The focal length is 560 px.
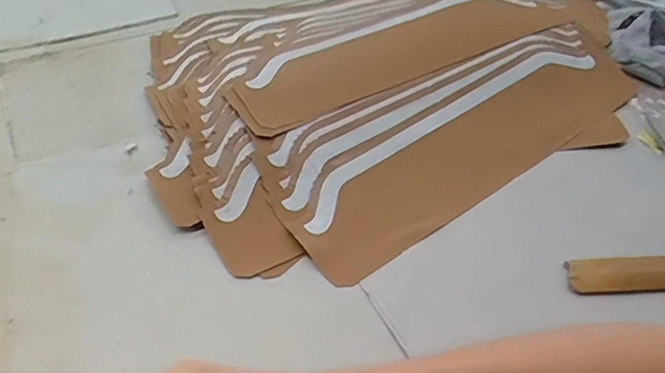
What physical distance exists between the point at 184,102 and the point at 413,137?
0.725ft

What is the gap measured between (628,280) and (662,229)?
82mm

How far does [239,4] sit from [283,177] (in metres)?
0.312

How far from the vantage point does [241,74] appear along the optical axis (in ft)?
1.871

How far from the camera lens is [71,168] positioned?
51.3 centimetres

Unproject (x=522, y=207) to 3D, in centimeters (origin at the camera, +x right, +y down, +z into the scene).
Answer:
(16.8, 1.8, 49.9)

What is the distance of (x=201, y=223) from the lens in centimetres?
47.0

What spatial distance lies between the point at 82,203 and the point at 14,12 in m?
0.320

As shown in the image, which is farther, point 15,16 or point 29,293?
point 15,16

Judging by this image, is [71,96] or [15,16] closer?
[71,96]

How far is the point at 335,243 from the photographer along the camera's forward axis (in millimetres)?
466

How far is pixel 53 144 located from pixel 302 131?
23.6 cm

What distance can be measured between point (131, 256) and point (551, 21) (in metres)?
0.532

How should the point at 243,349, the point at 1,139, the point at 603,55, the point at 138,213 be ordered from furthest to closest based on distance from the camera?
the point at 603,55, the point at 1,139, the point at 138,213, the point at 243,349

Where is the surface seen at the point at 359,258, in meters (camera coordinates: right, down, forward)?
(0.022, 0.059, 0.461)

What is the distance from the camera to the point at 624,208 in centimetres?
50.4

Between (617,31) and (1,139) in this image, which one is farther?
(617,31)

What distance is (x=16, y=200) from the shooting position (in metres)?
0.488

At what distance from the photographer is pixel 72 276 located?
0.443m

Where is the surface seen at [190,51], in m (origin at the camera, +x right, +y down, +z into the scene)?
(-0.157, -0.149, 0.620)

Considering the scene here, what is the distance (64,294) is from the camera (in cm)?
43.2

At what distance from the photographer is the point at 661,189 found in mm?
511

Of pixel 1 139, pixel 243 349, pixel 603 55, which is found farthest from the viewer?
pixel 603 55
